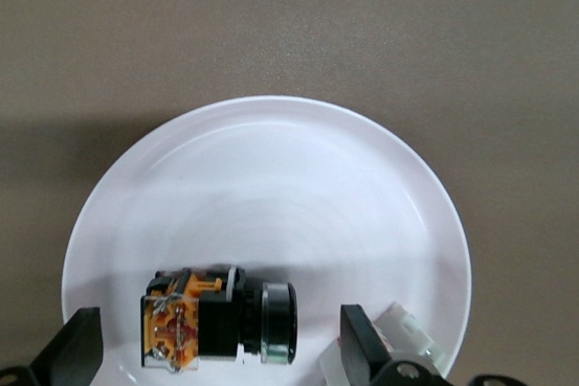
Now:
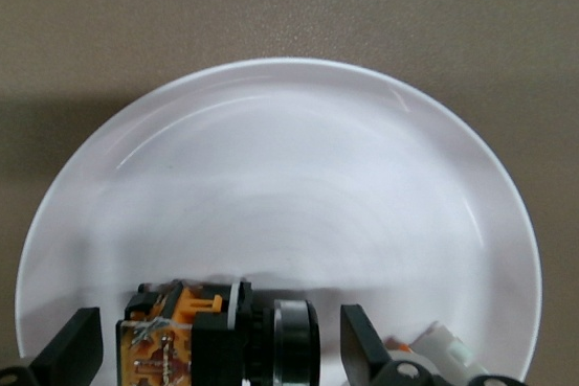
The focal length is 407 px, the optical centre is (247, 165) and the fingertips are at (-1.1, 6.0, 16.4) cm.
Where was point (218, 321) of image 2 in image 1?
[219, 297]
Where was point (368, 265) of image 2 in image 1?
[337, 255]
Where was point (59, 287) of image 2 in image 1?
[95, 271]
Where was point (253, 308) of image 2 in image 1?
[246, 288]
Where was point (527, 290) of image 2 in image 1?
[462, 277]
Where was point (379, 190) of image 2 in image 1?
[346, 196]
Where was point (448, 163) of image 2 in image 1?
[399, 176]
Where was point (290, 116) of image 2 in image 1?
[275, 138]
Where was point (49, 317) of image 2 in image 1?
[87, 295]
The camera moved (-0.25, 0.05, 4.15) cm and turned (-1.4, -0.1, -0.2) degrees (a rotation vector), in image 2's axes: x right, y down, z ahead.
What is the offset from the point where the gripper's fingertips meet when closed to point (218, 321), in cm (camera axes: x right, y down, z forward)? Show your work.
Same point in image 1: (219, 297)
Lens distortion: small
Without the rotation = (219, 297) rotated by (1.4, 0.1, 0.2) degrees = (219, 286)
Shift in y = 286 − 321 = -35 px
Pixels from centre = 286 − 165 = 121 px
Depth = (focal length × move down − pixels from centre × move ahead) ÷ shift = (407 × 0.05 − 121 × 4.15) ÷ (-35) = (20.35 − 502.15) ÷ (-35) = -481.8 ÷ (-35) = 13.8 cm
Right of the camera = (x − centre x) × depth ÷ focal length = (218 − 247) × 13.8 ÷ 407 = -1.0 cm
Down from the camera = (y − centre y) × depth ÷ focal length = (321 − 165) × 13.8 ÷ 407 = 5.3 cm
Offset = (right, down, depth) − fingertips = (-1.0, 5.3, 13.8) − (-1.1, 6.0, 16.4) = (0.1, -0.7, -2.6) cm
Between the fingers? yes
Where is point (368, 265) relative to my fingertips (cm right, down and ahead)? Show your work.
Same point in image 1: (337, 255)
Lens distortion: small
Without the rotation = (337, 255) rotated by (1.4, 0.1, 0.2) degrees = (337, 245)
Shift in x = 337 − 368 = -31 px
Pixels from centre = 337 − 247 = 90 px
Depth = (focal length × move right − pixels from centre × move ahead) ÷ shift = (407 × (-0.25) − 90 × 4.15) ÷ (-31) = (-101.75 − 373.5) ÷ (-31) = -475.25 ÷ (-31) = 15.3 cm
Right of the camera = (x − centre x) × depth ÷ focal length = (368 − 247) × 15.3 ÷ 407 = 4.5 cm
Down from the camera = (y − centre y) × depth ÷ focal length = (265 − 165) × 15.3 ÷ 407 = 3.8 cm
Offset = (right, down, depth) − fingertips = (4.5, 3.8, 15.3) − (-1.1, 6.0, 16.4) = (5.6, -2.2, -1.1) cm
Between the fingers? no
